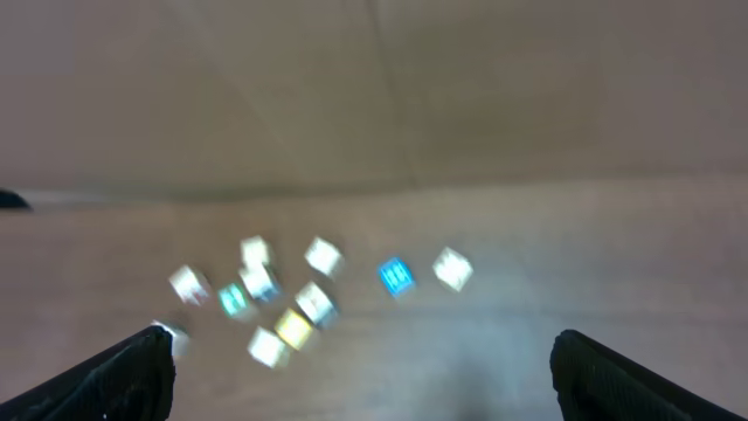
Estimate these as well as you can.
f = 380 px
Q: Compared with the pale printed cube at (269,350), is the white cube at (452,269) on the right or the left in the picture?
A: Right.
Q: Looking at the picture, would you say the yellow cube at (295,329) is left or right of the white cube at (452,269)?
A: Left.
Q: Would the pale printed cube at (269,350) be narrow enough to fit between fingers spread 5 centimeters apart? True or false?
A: True.
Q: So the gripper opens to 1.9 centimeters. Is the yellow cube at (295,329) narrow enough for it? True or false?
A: False.
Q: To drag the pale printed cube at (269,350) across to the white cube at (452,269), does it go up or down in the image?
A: Up.
